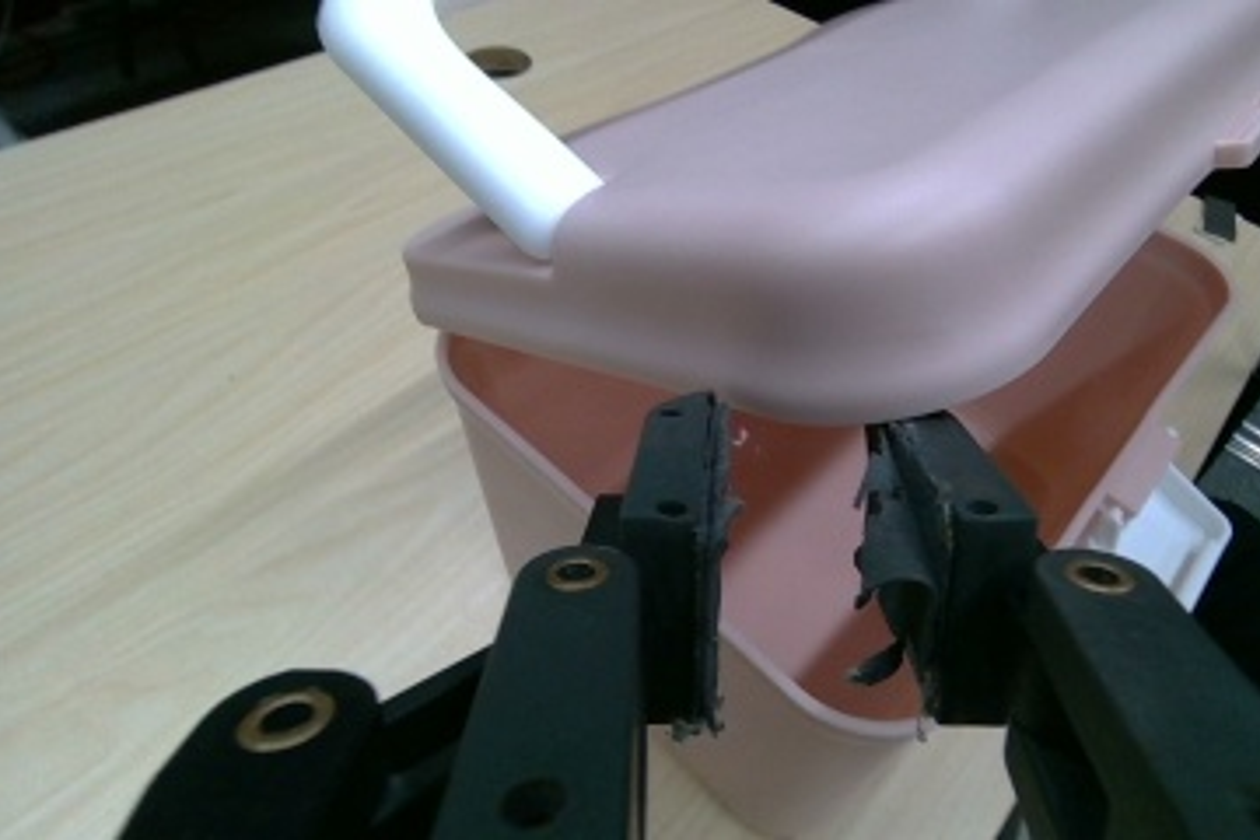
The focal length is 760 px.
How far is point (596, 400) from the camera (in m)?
0.254
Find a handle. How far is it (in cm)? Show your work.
Location: (502, 155)
Edges: (421, 143), (485, 79)
Apparent span = sqrt((485 - 421)^2 + (143 - 79)^2) = 91 px
True span ≈ 1.6 cm
Depth = focal length * true span / apparent span = 760 * 1.6 / 91 = 13.4 cm
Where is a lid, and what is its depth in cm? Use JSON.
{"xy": [869, 215], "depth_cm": 8.8}
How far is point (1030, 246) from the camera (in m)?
0.095
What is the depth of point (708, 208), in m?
0.098
